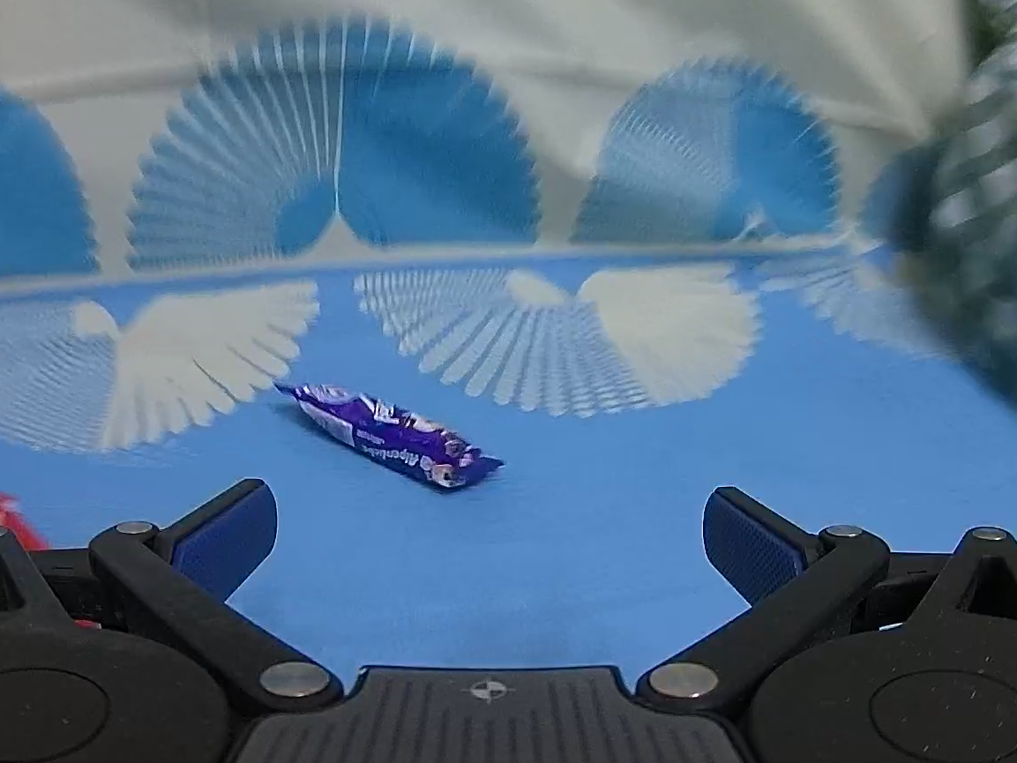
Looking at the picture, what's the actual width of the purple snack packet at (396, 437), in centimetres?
That'd be about 2.7 cm.

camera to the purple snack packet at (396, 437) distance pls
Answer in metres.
About 0.304 m from the camera.

